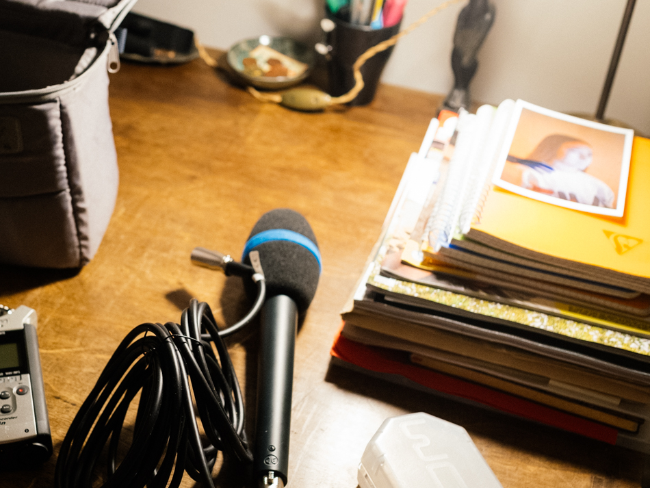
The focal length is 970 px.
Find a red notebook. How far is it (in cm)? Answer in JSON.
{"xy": [462, 389], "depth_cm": 74.4}
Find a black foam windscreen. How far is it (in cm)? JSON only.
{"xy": [286, 257], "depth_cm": 78.2}
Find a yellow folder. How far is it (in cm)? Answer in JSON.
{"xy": [596, 233], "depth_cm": 73.1}
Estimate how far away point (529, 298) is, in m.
0.723
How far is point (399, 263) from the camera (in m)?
0.744
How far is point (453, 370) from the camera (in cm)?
74.6
